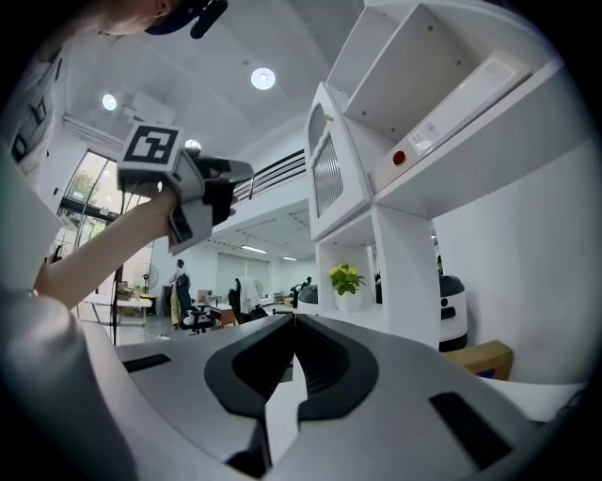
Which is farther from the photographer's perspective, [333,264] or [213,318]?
[213,318]

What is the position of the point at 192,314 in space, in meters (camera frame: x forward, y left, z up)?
(1.662, 1.553, -1.024)

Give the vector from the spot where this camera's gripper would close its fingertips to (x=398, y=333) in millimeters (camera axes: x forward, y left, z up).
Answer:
(93, -184, -107)

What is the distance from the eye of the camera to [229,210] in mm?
230

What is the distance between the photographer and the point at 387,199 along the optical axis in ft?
0.78

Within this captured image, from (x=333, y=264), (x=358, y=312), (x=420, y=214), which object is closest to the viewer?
(x=420, y=214)

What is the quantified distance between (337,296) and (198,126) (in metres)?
5.39

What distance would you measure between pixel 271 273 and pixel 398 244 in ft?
18.32

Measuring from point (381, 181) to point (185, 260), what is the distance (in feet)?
18.38

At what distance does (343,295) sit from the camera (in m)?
0.40

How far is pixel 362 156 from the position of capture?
0.941ft

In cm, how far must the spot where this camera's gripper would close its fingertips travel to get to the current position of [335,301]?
38.6

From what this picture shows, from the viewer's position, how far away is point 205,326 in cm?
167.0

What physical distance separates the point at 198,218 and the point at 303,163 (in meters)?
2.93

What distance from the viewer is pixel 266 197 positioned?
268.6 centimetres

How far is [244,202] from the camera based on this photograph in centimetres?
305.6

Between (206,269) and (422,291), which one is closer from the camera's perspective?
(422,291)

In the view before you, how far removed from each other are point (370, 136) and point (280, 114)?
416.5cm

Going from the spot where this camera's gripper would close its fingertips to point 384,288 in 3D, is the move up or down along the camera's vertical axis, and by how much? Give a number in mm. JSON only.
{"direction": "down", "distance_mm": 24}

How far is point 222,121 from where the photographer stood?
3014 millimetres

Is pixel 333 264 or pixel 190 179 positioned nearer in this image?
pixel 190 179

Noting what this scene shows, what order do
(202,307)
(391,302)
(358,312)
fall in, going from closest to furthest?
1. (391,302)
2. (358,312)
3. (202,307)

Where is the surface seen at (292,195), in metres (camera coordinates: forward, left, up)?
(2.388, 0.125, 0.833)

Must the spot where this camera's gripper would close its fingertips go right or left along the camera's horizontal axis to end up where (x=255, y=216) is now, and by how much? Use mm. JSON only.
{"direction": "left", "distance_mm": 899}

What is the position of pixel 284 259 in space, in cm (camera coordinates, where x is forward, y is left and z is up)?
(571.1, 59.6, -64.1)

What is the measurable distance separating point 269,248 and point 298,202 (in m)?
3.06

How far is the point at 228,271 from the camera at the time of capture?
5221mm
